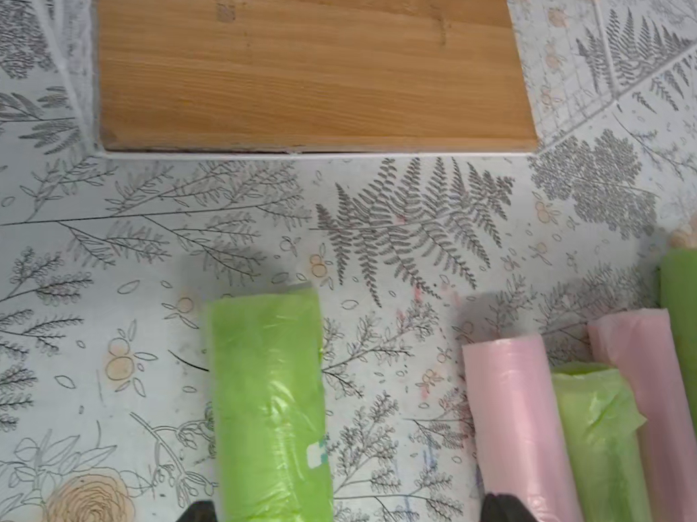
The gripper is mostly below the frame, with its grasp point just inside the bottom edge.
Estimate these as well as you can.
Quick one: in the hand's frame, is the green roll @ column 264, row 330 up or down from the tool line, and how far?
The TCP, moving up or down in the gripper's own frame to center on the green roll @ column 264, row 330, needs to go 1.4 inches down.
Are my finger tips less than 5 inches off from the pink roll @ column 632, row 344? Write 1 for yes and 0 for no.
0
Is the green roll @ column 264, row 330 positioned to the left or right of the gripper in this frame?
The green roll @ column 264, row 330 is positioned to the gripper's left.
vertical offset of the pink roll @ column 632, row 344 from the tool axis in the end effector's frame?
In the gripper's own frame, the vertical correction needed to align with the pink roll @ column 632, row 344 is 3.7 inches down.
